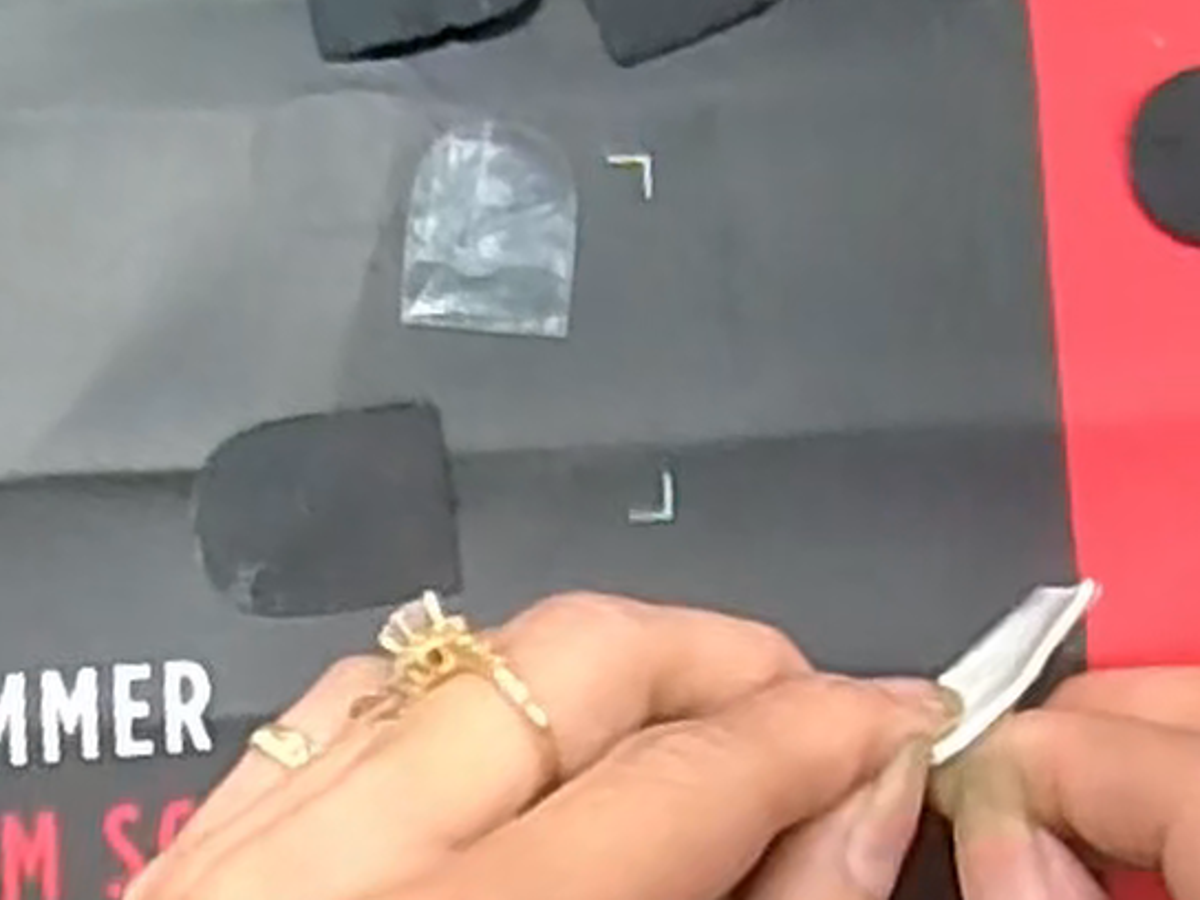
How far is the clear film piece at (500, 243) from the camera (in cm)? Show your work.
Edge pixels: (488, 121), (488, 333)
True span ~ 3.0 cm
Apparent span = 333 - 121 = 212 px
Focal length ~ 1750 px
Distance = focal length * true span / apparent span = 1750 * 3.0 / 212 = 24.8 cm
